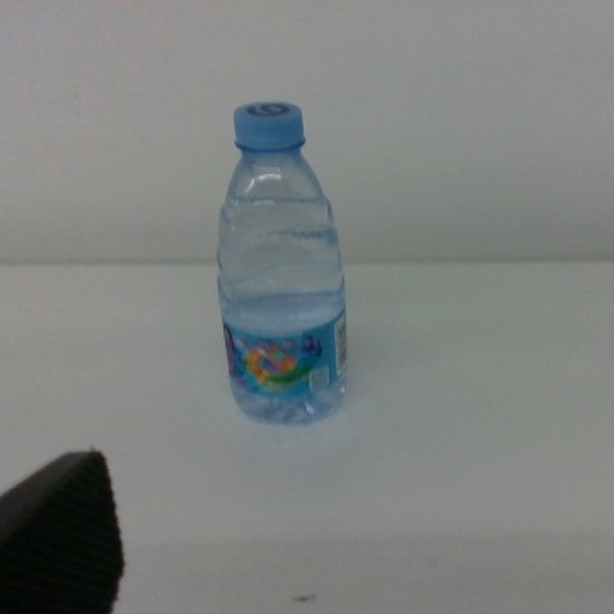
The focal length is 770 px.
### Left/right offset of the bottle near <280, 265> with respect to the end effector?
Left by 5.7 cm.

